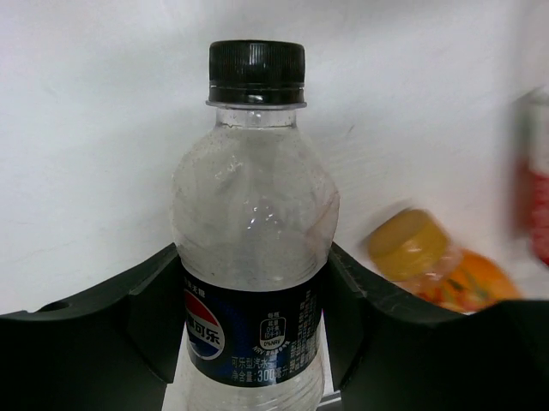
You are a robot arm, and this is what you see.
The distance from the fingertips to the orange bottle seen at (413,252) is 7.7 cm.
